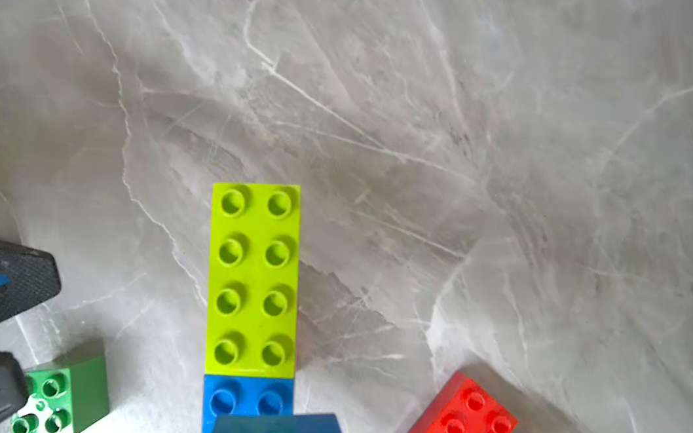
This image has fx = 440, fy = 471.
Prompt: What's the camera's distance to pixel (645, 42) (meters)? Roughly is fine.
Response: around 0.28 meters

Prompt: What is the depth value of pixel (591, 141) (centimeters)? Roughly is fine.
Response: around 27 centimeters

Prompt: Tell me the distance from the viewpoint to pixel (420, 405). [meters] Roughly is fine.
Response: around 0.24 meters

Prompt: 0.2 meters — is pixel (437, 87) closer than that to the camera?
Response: no

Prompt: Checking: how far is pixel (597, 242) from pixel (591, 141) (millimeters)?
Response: around 52 millimeters

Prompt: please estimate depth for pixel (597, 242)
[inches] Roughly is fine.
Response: around 10 inches

